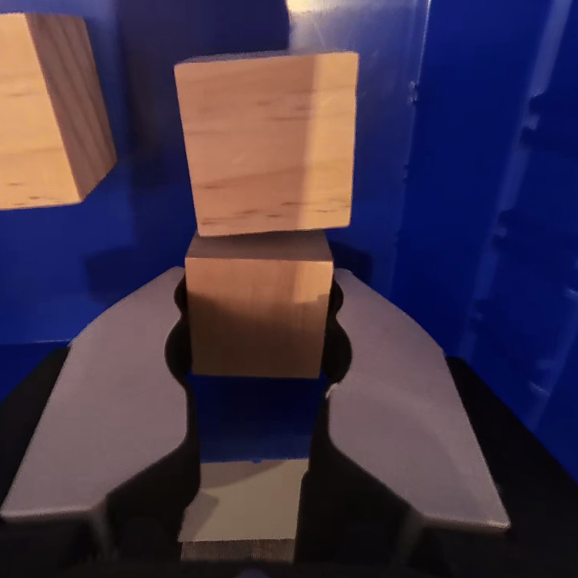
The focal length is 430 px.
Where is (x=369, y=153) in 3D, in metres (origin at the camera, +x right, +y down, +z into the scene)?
(0.025, -0.043, 0.140)

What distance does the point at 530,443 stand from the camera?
76mm

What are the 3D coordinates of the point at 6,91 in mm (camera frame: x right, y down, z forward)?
(-60, -42, 88)

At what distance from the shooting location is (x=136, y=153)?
0.133m

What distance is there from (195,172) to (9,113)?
0.136 feet

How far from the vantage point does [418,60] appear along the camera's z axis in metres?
0.128

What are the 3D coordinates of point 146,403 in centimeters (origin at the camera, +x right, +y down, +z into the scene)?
(-2.7, 2.2, 7.7)

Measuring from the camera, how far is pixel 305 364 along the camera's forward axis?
0.126m

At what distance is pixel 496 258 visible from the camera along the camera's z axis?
10.4 centimetres

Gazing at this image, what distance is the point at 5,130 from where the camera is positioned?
91 millimetres

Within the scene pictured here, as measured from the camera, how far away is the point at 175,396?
0.079 meters

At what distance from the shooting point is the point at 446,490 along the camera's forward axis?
0.218 ft

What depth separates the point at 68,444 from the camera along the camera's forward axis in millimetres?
67
